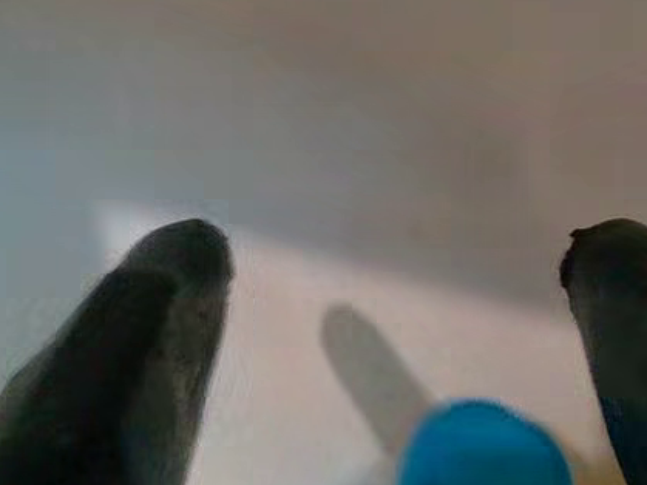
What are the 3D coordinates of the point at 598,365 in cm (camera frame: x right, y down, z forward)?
(4.0, 1.8, 8.8)

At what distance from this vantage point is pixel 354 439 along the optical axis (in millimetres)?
177

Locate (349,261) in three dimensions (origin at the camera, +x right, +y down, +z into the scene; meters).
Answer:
(0.007, 0.005, 0.156)

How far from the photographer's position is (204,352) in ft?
0.273

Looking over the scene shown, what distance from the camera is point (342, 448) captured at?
179mm

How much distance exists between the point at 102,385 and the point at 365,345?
11.0cm

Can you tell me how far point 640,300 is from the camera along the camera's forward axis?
0.247 feet

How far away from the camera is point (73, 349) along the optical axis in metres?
0.065

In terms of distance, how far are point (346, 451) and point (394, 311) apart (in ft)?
0.158

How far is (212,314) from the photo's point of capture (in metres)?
0.087

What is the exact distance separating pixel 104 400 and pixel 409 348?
0.111 m

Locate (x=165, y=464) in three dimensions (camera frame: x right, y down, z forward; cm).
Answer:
(-1.8, 2.5, 7.2)

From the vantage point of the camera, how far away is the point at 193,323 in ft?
0.259

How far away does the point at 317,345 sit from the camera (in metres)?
0.169

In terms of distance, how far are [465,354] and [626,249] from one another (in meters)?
0.077

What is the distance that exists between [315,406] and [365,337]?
0.027 metres

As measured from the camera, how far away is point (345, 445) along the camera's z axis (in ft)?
0.587
